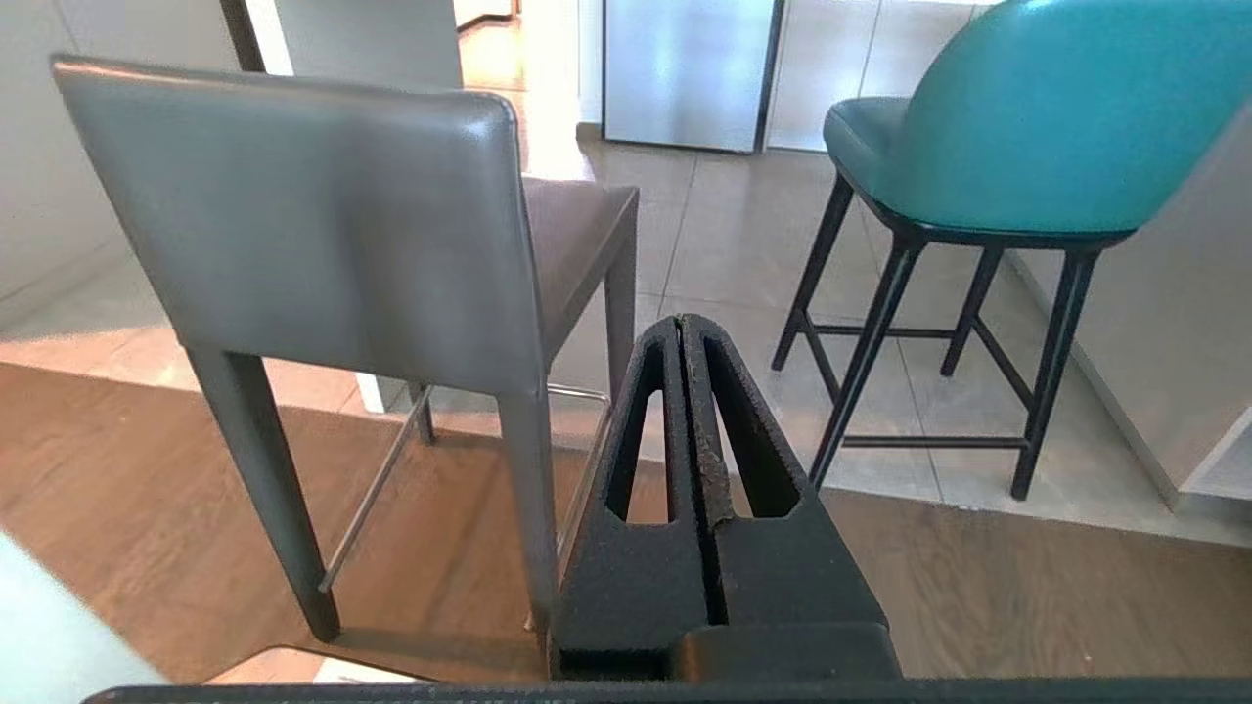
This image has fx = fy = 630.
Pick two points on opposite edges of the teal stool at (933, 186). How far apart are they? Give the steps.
Real size ≈ 47.9 cm
Edges: (824, 124), (1092, 276)
Size in the image = √((1092 - 824)² + (276 - 124)²) = 308 px
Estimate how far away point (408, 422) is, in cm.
111.0
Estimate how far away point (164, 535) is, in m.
1.072
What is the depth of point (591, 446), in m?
1.277
